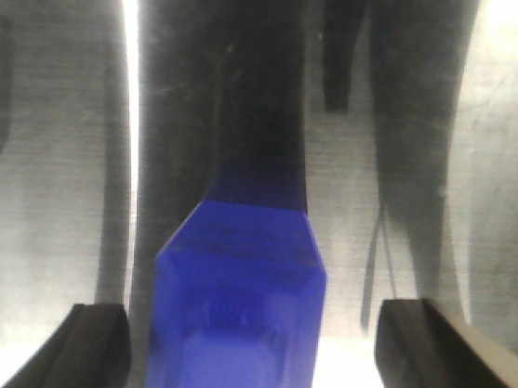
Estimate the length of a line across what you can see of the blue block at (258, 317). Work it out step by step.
Physical span ≈ 4.1 cm
Edges: (153, 305), (319, 325)
Span in the image = √((319 − 153)² + (325 − 305)²) = 167 px
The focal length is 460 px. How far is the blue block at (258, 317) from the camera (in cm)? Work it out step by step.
Distance = focal length × physical span ÷ span in the image = 460 × 4.1 ÷ 167 = 11.3 cm
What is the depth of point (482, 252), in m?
0.185
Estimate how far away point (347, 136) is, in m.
0.179
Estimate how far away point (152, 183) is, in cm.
18.8
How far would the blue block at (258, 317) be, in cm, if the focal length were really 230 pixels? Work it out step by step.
Distance = focal length × physical span ÷ span in the image = 230 × 4.1 ÷ 167 = 5.6 cm
